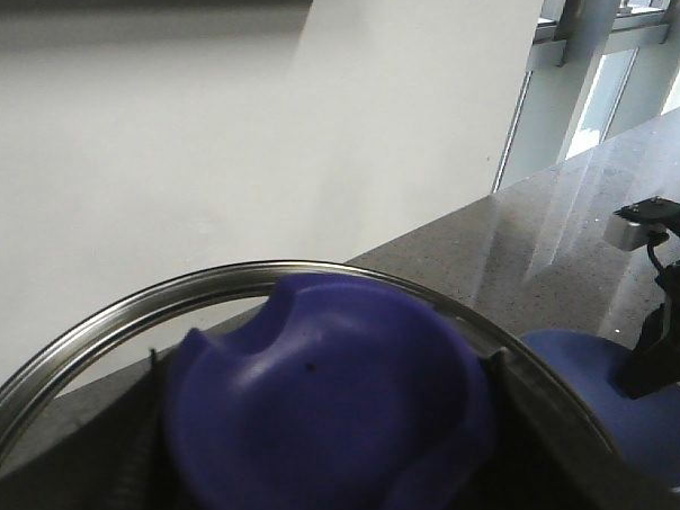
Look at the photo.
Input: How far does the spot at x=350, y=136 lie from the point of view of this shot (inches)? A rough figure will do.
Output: 21
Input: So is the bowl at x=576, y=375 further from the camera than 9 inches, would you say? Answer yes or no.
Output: yes
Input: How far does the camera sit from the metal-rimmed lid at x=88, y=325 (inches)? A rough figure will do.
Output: 6
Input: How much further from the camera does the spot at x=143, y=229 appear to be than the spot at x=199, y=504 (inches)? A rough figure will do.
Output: 13
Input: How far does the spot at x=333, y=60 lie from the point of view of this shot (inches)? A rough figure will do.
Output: 18
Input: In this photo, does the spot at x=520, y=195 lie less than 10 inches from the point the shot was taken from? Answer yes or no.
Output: no
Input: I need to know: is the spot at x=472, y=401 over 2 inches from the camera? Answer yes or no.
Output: yes
